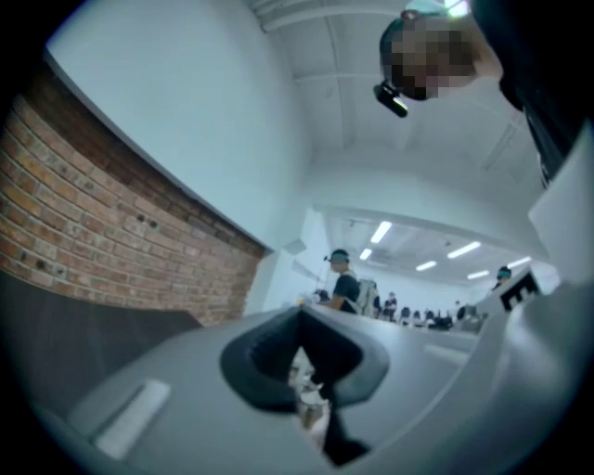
For the log: distance between the surface at 297,283 and the surface at 187,209? roughly 2.37 metres
What is the distance between the camera and the surface at 342,224? Estimated at 3.76 metres.
How far does the camera sit from the surface at 379,144? Looks like 1.73 metres.
Please report the distance between the lens and the surface at 247,203. Its depth is about 0.92 metres.
Could you estimate how far the surface at 399,271 is from the camera? I'd say 5.41 metres.
The surface at 399,271 from the surface at 355,152, distance? 5.91 metres or so.
I'm wondering how far the surface at 342,224 is from the surface at 247,203. It's about 3.25 metres.
Could you estimate how far the surface at 355,152 is from the camera? 1.77 metres from the camera.
